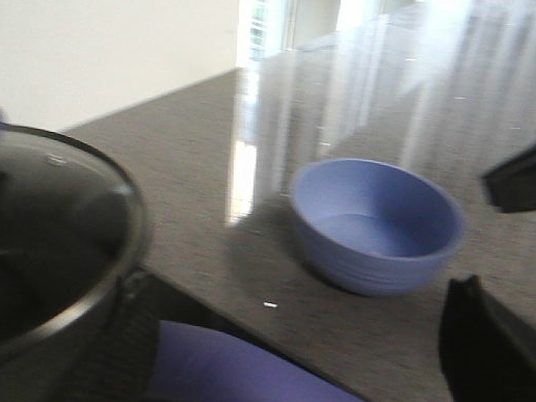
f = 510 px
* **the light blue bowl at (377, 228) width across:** 13.5 cm
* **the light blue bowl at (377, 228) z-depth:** 49.5 cm
